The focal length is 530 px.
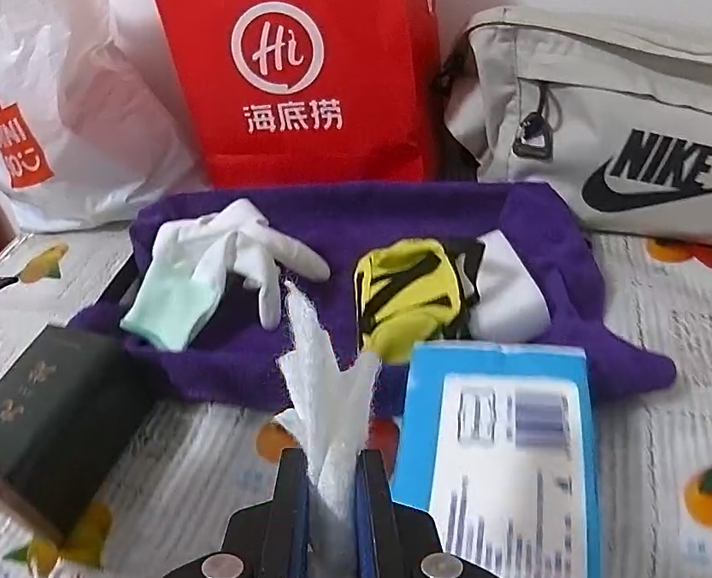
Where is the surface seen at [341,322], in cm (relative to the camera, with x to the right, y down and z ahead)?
(-1.0, 2.3, 35.9)

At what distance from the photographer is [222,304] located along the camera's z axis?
1.230ft

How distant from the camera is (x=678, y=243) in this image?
1.302 ft

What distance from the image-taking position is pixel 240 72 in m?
0.436

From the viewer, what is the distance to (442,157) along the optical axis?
19.29 inches

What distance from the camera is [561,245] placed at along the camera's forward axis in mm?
347

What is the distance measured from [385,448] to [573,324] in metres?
0.130

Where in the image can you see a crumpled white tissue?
(326, 374)

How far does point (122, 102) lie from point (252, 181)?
0.509 ft

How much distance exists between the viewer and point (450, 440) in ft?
0.702

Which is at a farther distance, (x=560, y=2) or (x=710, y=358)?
(x=560, y=2)

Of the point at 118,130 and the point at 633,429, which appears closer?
the point at 633,429

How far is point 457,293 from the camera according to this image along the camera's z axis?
30.8 cm

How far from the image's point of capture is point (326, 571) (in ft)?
0.308

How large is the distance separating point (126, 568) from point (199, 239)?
0.231 meters

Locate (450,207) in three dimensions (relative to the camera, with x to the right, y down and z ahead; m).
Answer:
(0.079, -0.068, 0.433)

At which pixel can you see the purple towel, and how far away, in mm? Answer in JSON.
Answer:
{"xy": [552, 254], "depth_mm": 341}

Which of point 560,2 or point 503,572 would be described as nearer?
point 503,572

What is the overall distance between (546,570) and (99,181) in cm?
49.8
